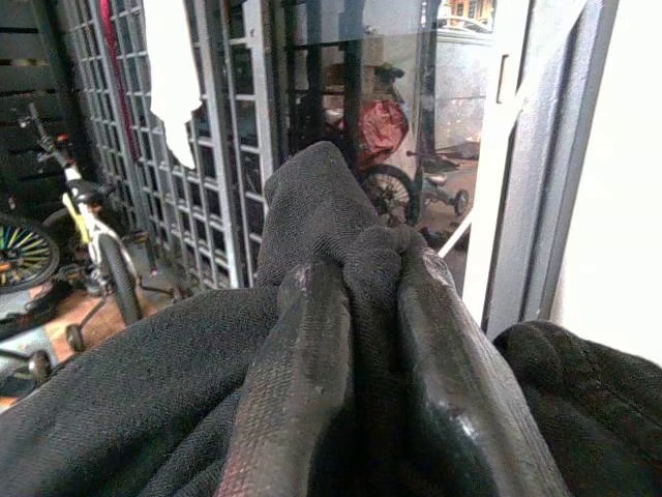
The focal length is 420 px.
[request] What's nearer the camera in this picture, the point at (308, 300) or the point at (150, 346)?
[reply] The point at (308, 300)
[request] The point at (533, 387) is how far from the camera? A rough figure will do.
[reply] 0.10 m
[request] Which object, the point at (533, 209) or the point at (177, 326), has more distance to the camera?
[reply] The point at (533, 209)
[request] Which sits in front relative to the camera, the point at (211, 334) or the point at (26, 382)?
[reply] The point at (211, 334)
